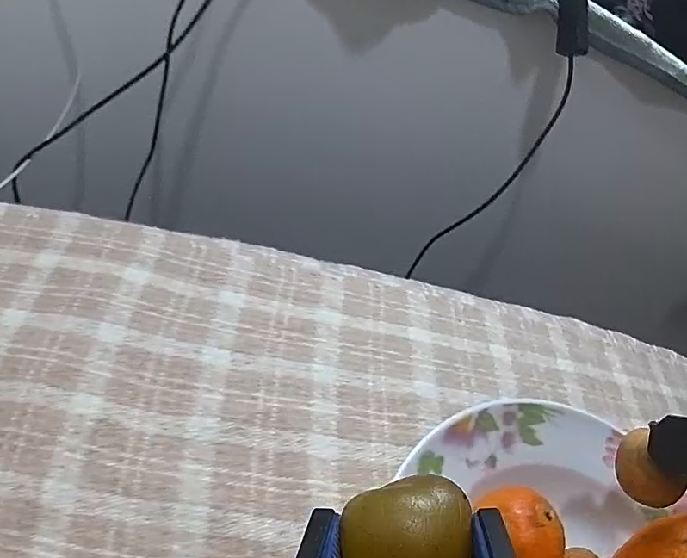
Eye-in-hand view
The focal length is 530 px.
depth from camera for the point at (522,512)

15.8 cm or so.

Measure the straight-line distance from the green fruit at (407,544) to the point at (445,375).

Approximately 16.4 cm.

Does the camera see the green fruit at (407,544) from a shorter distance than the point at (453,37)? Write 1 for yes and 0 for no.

1

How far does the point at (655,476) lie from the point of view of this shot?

The point at (655,476) sits about 14.8 cm away.

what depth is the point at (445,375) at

The point at (445,375) sits about 25.8 cm away.

